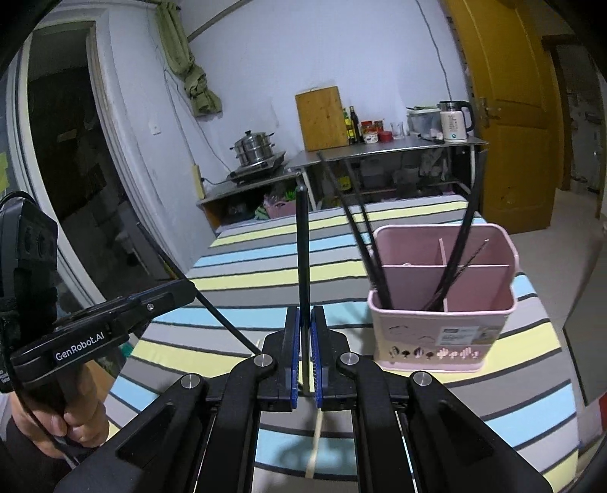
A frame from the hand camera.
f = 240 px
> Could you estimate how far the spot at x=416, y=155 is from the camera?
Around 1.413 m
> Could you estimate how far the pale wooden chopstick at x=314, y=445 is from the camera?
Around 0.185 m
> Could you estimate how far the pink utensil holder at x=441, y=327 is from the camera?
Around 0.177 m
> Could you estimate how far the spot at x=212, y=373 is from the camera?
Around 0.304 m
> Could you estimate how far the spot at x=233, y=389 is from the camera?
Around 0.062 m
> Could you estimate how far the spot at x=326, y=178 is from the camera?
Around 1.557 m
